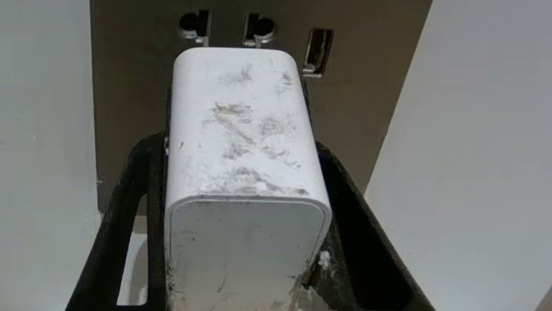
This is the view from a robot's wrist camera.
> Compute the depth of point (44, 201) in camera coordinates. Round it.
0.16 metres.
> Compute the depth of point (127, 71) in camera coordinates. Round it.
0.13 metres.
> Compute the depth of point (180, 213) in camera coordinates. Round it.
0.09 metres.
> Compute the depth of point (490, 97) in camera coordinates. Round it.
0.17 metres.
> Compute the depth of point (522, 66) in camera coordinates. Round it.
0.16 metres.
